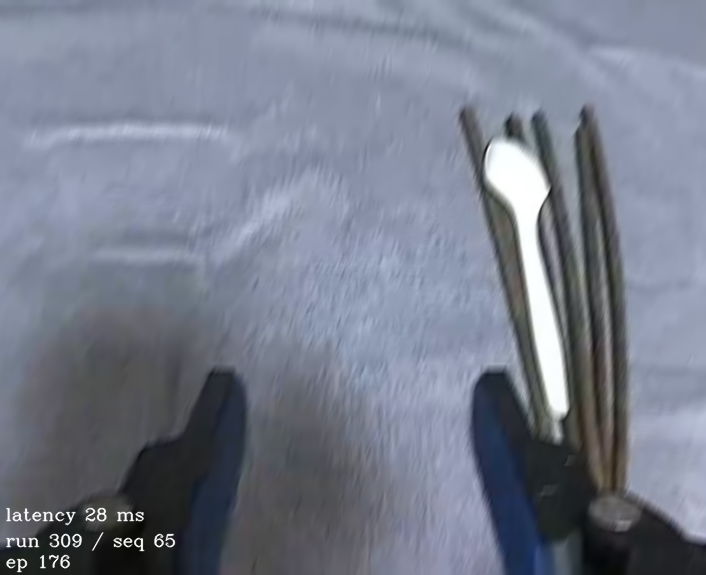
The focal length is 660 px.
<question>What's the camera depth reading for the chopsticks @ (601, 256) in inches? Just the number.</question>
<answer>12</answer>
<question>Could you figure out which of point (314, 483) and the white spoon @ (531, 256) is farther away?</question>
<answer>white spoon @ (531, 256)</answer>
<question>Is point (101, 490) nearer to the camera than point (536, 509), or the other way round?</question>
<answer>point (536, 509)</answer>
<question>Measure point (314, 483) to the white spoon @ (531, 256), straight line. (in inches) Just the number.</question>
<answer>6</answer>
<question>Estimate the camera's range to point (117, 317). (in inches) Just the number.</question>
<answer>9</answer>
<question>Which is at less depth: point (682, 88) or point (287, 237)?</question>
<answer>point (287, 237)</answer>
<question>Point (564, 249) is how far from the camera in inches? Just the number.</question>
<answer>12</answer>
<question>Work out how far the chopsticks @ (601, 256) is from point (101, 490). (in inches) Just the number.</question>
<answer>9</answer>
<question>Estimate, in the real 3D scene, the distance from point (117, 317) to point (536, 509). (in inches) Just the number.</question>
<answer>8</answer>
